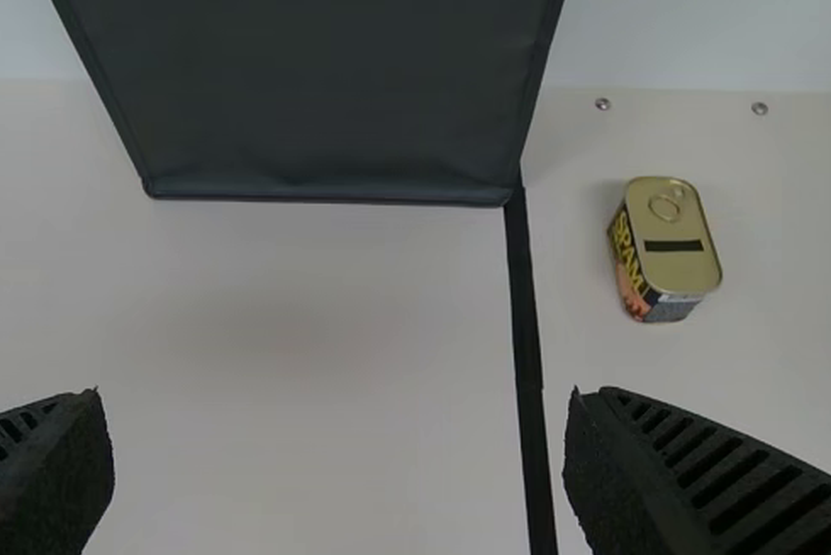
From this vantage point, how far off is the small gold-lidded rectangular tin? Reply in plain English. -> Maybe 46.6 centimetres.
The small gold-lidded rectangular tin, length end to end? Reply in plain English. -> It's 10.7 centimetres long.
